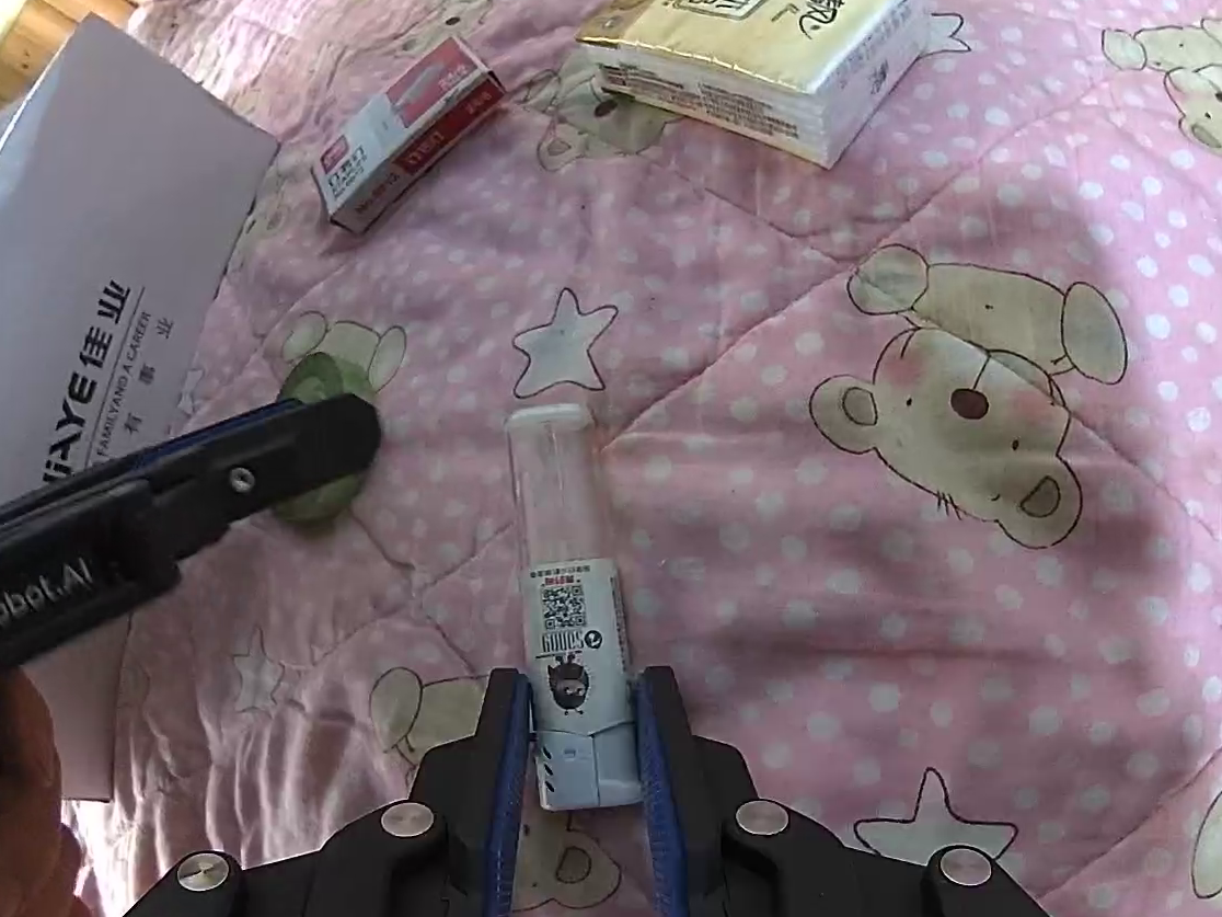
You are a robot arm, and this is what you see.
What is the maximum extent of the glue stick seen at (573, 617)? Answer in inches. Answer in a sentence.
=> The estimate for the length of the glue stick seen at (573, 617) is 3.2in.
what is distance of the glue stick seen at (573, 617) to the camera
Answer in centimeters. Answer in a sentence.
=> Along the camera's viewing axis, the glue stick seen at (573, 617) is 12.7cm out.
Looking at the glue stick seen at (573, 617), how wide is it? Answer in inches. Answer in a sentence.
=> Edge to edge, the glue stick seen at (573, 617) spans 0.7in.
